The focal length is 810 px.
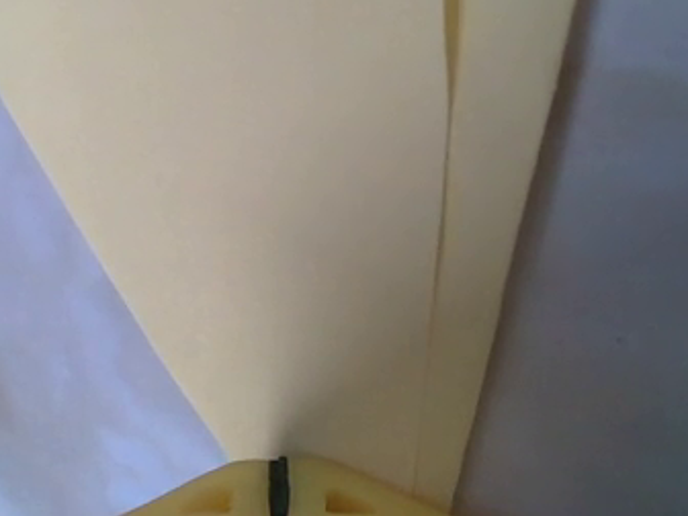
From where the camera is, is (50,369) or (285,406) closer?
(285,406)

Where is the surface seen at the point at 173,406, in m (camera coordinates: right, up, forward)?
(-0.022, -0.019, 0.103)

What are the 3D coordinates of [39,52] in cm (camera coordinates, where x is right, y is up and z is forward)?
(-3.7, 2.5, 9.4)

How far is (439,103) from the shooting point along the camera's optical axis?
0.069 metres

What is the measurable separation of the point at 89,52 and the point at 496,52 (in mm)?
49

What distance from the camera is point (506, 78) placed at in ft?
0.213

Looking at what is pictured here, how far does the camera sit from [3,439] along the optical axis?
0.132 metres

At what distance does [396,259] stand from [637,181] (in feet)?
0.076

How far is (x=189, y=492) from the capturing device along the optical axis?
0.082m

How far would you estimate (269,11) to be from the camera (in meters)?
0.075

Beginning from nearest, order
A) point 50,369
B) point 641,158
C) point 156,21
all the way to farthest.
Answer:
point 641,158 → point 156,21 → point 50,369

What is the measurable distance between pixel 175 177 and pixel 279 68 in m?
0.020

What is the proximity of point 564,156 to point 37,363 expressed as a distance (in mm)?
86

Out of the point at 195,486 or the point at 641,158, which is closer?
the point at 641,158

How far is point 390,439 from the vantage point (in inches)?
3.35

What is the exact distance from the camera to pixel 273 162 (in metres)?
0.081

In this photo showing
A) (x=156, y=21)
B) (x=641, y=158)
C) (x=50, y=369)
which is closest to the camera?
(x=641, y=158)

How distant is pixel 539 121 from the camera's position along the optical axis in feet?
0.213

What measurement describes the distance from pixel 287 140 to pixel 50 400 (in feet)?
0.213

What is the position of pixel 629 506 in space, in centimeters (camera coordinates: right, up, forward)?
(2.4, -2.1, 7.3)

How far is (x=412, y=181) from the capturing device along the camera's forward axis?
73 millimetres
